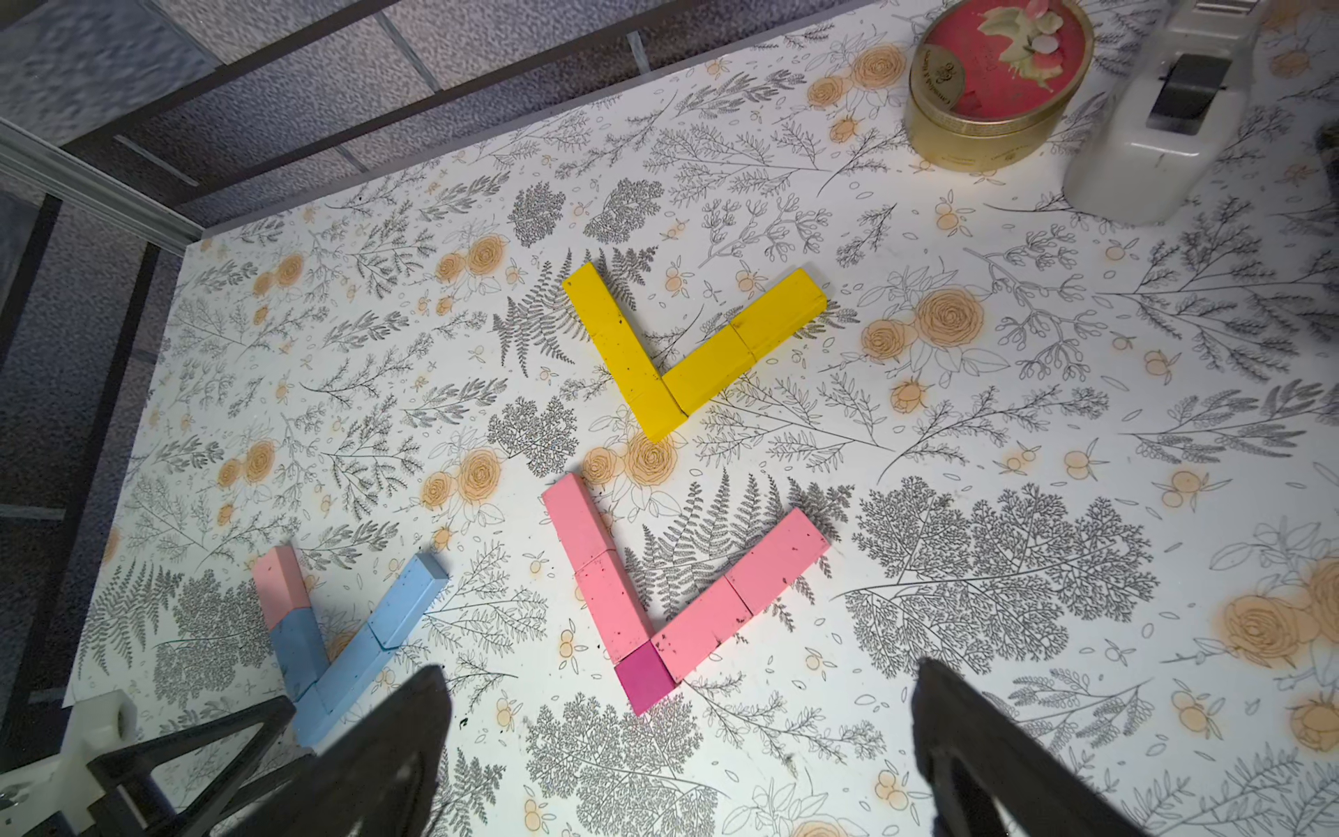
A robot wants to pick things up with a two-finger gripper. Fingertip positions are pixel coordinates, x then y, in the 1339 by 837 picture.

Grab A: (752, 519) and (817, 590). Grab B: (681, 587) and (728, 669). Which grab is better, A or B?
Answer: B

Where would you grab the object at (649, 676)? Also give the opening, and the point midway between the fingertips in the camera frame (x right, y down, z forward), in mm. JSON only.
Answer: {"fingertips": [[583, 658], [670, 585]], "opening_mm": 76, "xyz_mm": [-33, 125, 315]}

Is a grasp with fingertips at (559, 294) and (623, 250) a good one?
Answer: No

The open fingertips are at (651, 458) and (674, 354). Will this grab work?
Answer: Yes

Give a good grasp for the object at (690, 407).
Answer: [[591, 363], [648, 326]]

